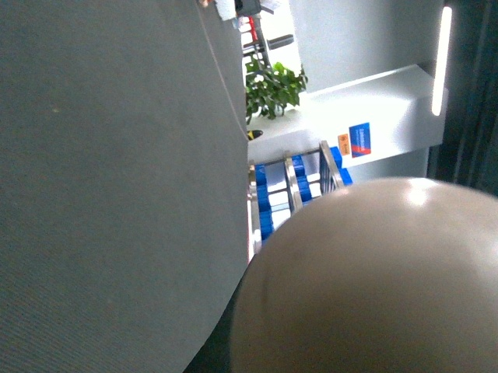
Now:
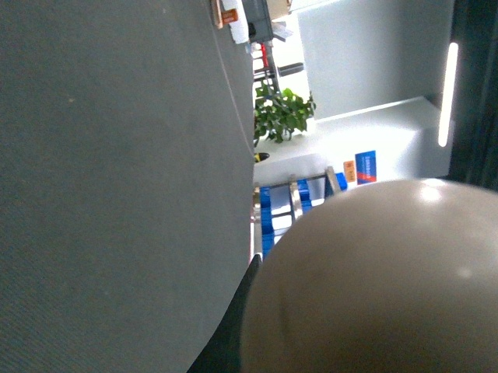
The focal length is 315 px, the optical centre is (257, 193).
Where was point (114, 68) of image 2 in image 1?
[97, 68]
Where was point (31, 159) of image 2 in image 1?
[20, 180]
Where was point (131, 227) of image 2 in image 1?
[128, 231]
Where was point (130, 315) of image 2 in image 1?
[134, 319]
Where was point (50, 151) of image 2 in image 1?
[40, 168]
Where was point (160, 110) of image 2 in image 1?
[148, 105]
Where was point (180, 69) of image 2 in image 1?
[166, 58]
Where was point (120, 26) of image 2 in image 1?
[99, 20]
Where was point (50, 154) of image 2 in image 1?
[40, 170]
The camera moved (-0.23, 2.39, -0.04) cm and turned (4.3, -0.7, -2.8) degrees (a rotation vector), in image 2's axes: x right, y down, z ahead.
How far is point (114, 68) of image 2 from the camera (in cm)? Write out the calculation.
In image 1: (97, 68)
Lens distortion: small
With the camera's turn undone = (97, 68) rotated by (-4.3, 0.7, 2.8) degrees = (112, 88)
Parallax in y = 88 - 68 = 20 px
Pixels from centre = 88 - 193 = -105 px
Depth = (focal length · move down - pixels from centre · move ahead) / parallax = (315 · 2.39 - (-105) · (-0.04)) / 20 = (752.85 - 4.2) / 20 = 748.65 / 20 = 37.4 cm
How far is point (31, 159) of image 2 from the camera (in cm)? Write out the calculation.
In image 1: (20, 180)
Lens distortion: small
With the camera's turn undone = (20, 180) rotated by (-4.3, 0.7, 2.8) degrees = (27, 192)
Parallax in y = 192 - 159 = 33 px
Pixels from centre = 192 - 193 = -1 px
Depth = (focal length · move down - pixels from centre · move ahead) / parallax = (315 · 2.39 - (-1) · (-0.04)) / 33 = (752.85 - 0.04) / 33 = 752.81 / 33 = 22.8 cm
